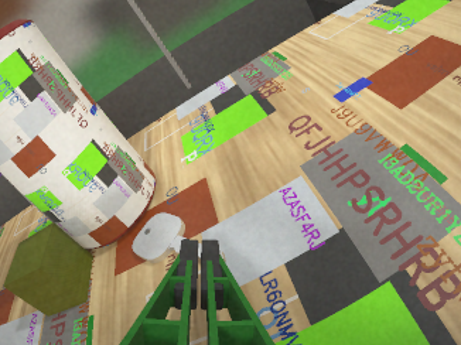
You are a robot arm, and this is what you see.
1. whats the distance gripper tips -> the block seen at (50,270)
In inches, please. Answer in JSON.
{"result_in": 3.0}
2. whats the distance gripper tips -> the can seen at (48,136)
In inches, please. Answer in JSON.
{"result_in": 3.3}
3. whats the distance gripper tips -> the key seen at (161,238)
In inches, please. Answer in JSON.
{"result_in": 1.4}
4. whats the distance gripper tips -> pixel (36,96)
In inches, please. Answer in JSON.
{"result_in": 3.8}
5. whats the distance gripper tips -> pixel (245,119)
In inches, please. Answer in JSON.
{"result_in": 3.9}
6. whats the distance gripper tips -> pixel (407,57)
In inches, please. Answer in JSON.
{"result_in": 5.8}
